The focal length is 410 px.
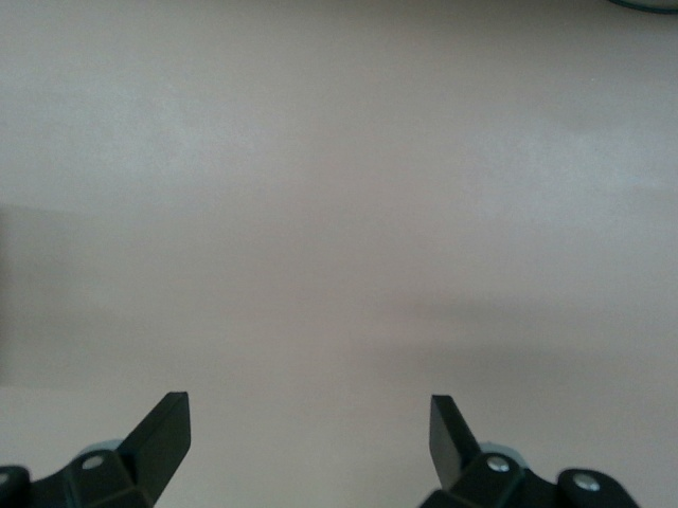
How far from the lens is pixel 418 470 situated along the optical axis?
23.94 inches

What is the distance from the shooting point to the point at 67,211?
54.8 cm

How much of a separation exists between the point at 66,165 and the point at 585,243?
71.9 cm

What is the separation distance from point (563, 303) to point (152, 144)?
61.0cm

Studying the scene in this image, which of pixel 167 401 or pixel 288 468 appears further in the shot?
pixel 288 468

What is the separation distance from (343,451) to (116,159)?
1.704 ft

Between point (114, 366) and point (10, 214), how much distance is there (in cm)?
24.9

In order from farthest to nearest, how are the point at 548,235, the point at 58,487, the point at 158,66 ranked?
the point at 548,235
the point at 158,66
the point at 58,487

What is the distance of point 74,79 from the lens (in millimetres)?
528

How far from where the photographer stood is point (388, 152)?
0.551 meters

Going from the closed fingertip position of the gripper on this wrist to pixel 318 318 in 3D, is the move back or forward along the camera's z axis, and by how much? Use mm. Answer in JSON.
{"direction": "forward", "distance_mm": 412}

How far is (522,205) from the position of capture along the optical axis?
56.5 cm

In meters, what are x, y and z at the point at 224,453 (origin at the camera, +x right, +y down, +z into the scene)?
(-0.172, 0.290, 0.596)

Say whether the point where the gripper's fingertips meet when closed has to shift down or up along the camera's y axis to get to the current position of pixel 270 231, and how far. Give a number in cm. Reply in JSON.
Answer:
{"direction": "up", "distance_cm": 9.3}

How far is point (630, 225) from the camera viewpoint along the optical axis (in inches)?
22.56

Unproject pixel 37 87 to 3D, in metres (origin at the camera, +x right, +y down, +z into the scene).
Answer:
(-0.395, -0.219, 0.528)

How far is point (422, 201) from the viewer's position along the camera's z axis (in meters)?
0.561

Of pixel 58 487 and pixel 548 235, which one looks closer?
pixel 58 487

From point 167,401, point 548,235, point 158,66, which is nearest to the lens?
point 167,401

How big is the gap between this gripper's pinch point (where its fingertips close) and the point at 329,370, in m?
0.434

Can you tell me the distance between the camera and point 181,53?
528mm

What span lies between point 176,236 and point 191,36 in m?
0.261

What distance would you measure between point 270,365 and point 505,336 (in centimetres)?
33.9

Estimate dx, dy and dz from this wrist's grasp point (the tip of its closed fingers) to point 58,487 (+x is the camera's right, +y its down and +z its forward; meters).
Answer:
(-0.060, -0.001, -0.062)

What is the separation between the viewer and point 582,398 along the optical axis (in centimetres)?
60.2

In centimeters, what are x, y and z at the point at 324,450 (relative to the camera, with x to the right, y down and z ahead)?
(-2.5, 28.7, 60.0)
